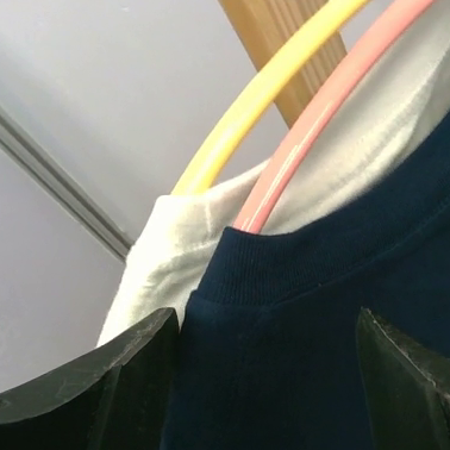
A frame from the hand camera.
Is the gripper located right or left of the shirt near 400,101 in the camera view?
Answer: Left.
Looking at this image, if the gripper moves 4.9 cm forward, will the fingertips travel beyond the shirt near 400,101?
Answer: No.
